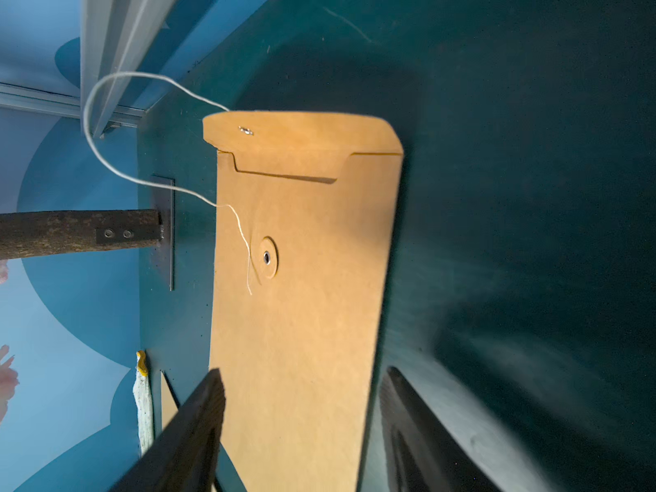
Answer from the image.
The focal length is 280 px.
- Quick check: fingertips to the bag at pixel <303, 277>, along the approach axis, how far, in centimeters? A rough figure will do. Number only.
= 6
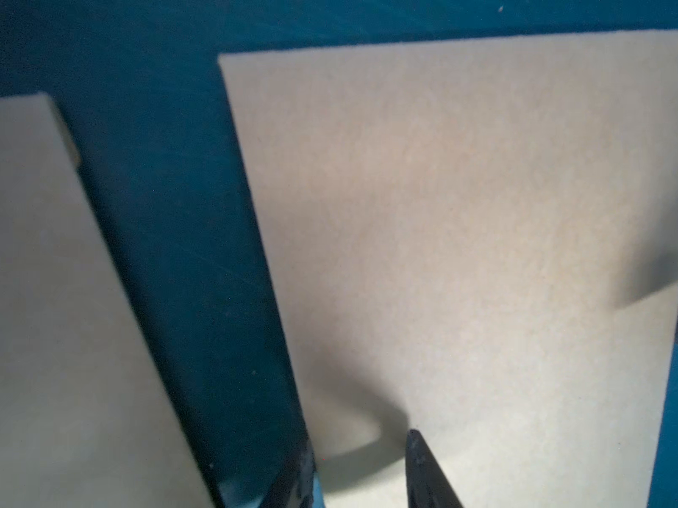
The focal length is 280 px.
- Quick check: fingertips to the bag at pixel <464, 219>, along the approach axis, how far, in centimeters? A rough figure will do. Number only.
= 3
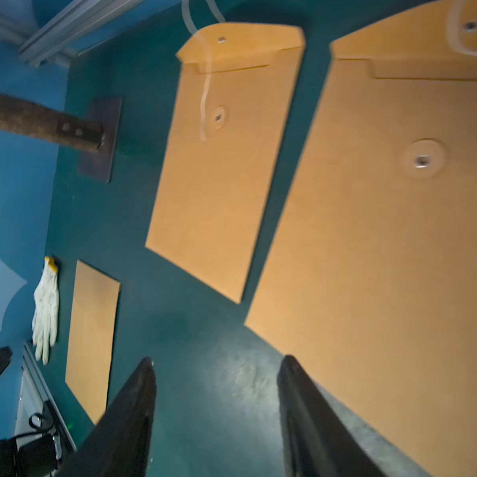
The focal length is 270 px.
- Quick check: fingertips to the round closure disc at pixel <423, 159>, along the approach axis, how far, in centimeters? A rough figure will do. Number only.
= 12
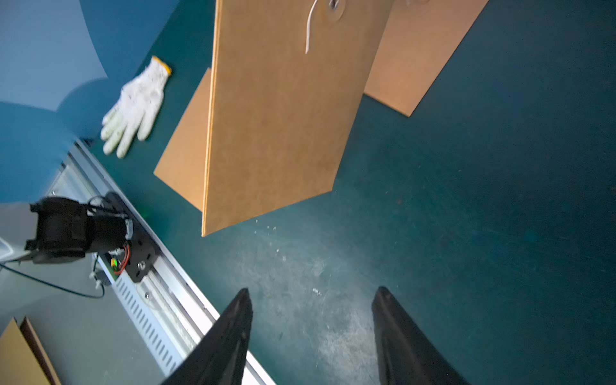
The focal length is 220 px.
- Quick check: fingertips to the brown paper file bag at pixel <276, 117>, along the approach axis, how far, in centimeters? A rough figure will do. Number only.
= 11
